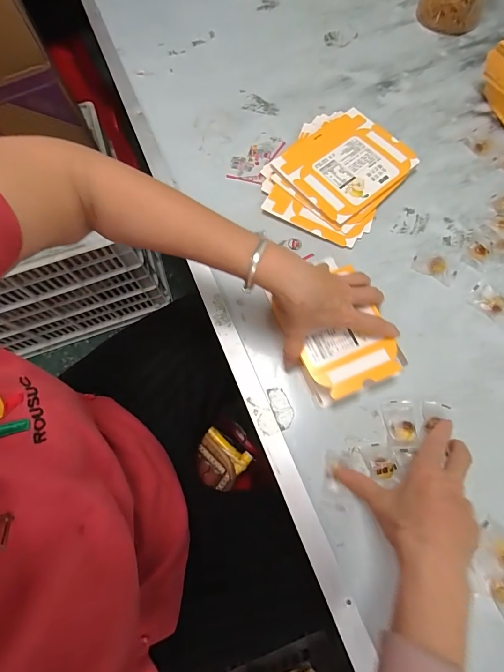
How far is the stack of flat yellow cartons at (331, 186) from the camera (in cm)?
51.5
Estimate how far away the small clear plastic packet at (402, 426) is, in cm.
38.8
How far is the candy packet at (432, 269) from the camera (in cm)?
46.1
